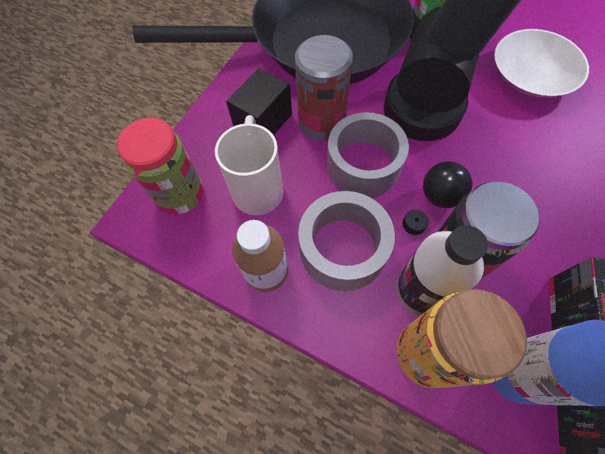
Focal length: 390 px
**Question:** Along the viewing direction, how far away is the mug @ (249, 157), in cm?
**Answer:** 48.6 cm

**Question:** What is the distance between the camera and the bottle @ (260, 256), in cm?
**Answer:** 37.1 cm

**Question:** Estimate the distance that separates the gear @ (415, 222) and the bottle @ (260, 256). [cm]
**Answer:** 20.4 cm

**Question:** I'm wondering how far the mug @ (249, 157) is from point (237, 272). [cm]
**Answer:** 14.4 cm

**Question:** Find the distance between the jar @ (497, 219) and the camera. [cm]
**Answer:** 35.2 cm

